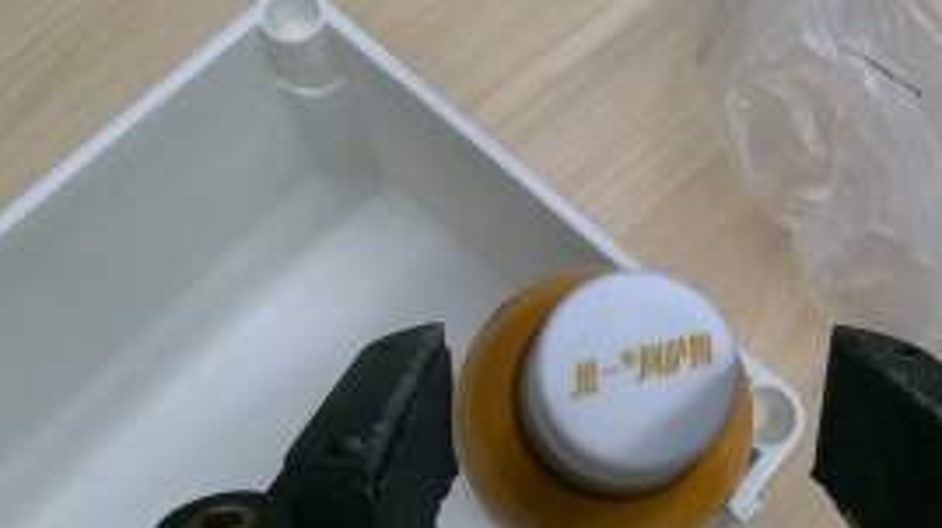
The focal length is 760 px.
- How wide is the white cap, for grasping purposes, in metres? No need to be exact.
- 0.03m
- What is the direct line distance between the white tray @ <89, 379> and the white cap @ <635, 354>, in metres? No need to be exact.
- 0.23m
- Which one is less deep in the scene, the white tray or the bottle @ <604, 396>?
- the bottle
